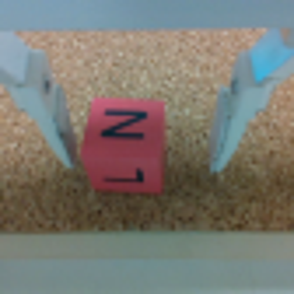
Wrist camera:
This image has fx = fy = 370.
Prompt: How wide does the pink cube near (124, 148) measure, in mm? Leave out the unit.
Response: 32

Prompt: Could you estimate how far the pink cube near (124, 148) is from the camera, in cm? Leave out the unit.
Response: 15.4

